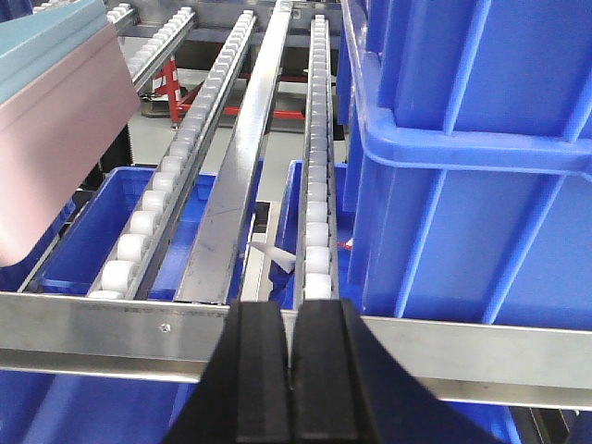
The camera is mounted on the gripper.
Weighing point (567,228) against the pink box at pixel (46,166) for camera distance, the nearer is point (567,228).
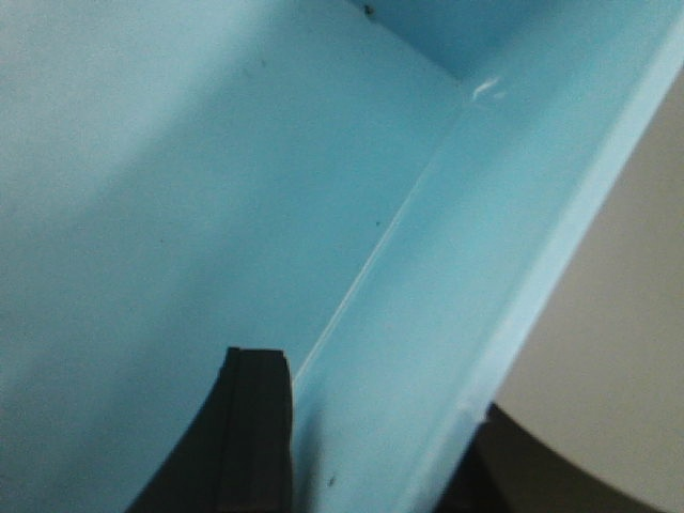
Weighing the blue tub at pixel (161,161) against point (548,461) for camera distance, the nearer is point (548,461).
